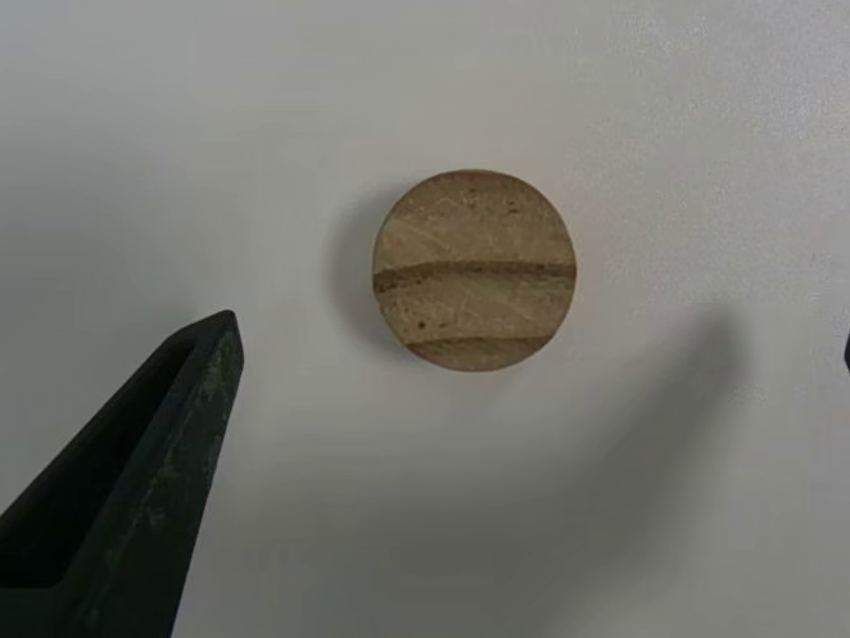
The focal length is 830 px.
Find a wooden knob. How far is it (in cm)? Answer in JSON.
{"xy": [473, 253], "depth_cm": 13.0}
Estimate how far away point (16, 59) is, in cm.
14.5
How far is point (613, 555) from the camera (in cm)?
16.1
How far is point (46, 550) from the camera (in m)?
0.081
